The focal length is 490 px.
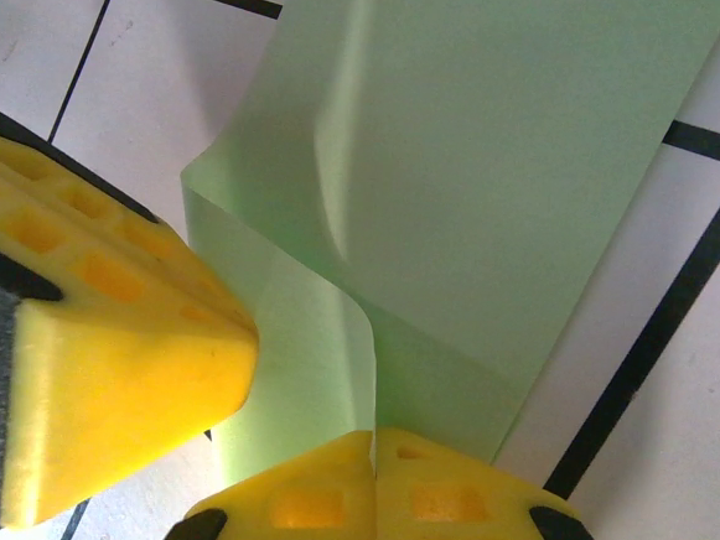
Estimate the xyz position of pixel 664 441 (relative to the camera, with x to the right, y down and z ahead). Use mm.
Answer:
(46, 26, 73)

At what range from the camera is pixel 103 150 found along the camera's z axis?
0.163m

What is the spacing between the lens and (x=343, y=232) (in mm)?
108

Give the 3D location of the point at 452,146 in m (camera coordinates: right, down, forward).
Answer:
(0.018, -0.024, 0.097)

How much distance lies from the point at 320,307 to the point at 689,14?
0.085m

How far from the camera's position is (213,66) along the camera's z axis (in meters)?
0.139

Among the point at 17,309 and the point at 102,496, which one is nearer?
the point at 17,309

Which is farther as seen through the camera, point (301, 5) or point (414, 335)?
point (301, 5)

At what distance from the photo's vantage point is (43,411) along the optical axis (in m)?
0.061

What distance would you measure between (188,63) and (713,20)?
0.129 meters

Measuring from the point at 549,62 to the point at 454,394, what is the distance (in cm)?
6.4

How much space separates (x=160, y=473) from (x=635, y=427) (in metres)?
0.113

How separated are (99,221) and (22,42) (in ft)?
0.578

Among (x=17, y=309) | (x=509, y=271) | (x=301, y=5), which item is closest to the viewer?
(x=17, y=309)

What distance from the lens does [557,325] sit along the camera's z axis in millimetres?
83

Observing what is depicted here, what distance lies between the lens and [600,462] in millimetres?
76

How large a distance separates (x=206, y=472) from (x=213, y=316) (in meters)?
0.058

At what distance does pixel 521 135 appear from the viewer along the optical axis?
0.297ft

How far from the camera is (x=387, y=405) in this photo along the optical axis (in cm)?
9.6

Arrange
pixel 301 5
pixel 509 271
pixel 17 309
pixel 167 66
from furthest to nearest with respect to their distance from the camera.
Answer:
1. pixel 167 66
2. pixel 301 5
3. pixel 509 271
4. pixel 17 309

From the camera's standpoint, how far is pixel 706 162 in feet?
0.245

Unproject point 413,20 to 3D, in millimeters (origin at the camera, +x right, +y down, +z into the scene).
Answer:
(12, -54, 107)

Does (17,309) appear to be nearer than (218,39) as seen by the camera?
Yes
